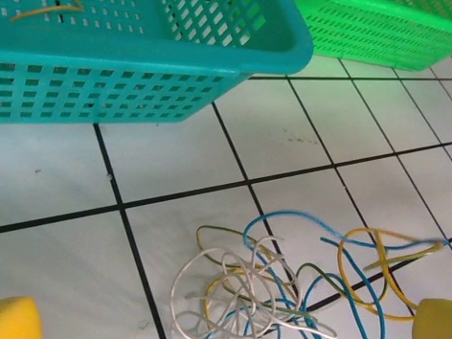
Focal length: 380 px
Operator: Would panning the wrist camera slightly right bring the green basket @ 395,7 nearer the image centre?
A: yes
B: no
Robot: A
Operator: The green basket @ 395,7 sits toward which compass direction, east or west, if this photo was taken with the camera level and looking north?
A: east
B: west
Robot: A
